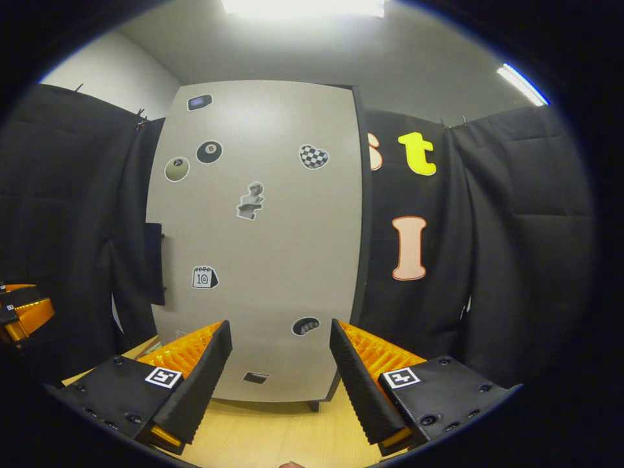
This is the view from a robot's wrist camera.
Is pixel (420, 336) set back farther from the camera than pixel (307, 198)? Yes.
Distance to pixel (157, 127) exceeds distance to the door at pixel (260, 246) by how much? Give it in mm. 345 mm.
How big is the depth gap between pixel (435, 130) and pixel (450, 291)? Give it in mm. 126 mm.
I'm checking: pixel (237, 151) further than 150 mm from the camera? Yes.
